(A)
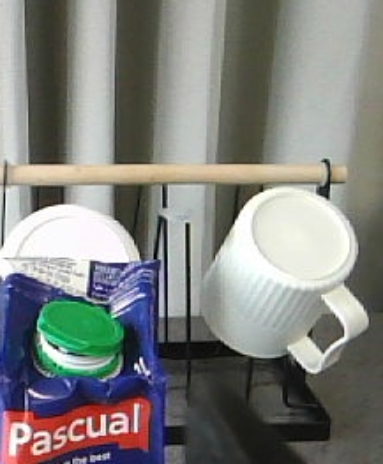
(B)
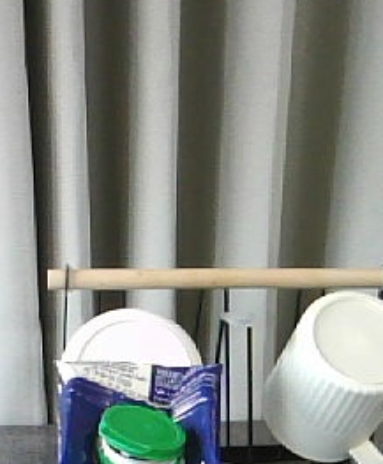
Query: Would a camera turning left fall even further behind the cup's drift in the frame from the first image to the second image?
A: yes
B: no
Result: A
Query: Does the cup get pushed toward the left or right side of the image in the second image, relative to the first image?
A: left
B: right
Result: B
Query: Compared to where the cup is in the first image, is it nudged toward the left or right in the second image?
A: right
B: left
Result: A
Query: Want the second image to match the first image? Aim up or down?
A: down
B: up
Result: A
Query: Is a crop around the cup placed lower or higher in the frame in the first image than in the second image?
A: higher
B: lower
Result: A
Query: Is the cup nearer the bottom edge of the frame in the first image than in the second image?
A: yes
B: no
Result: B
